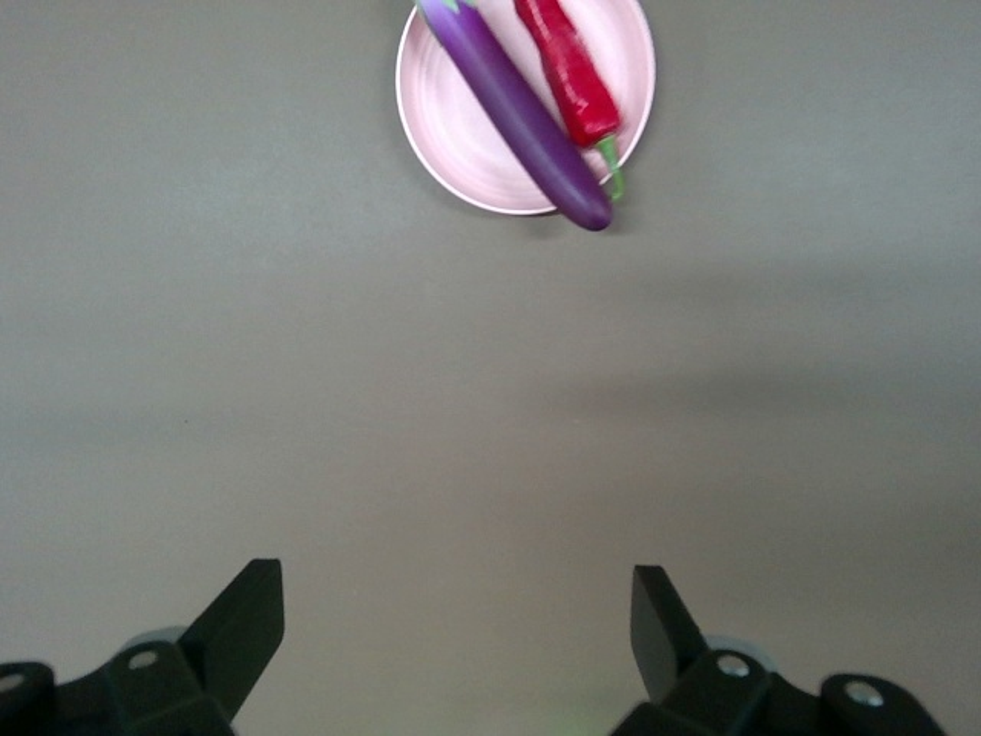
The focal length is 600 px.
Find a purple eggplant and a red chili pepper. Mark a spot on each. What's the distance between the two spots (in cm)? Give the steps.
Purple eggplant: pixel (554, 161), depth: about 44.0 cm
Red chili pepper: pixel (587, 106), depth: about 44.2 cm
Gap in the image plane: about 5.0 cm
Depth gap = 44.2 - 44.0 = 0.2 cm
Distance = sqrt(gap in the image plane^2 + depth gap^2) = sqrt(5.0^2 + 0.2^2) = 5.0 cm
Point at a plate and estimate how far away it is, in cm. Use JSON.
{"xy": [457, 144], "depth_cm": 48.3}
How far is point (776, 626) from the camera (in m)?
0.585
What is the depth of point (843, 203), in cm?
48.8
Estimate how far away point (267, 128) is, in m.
0.496
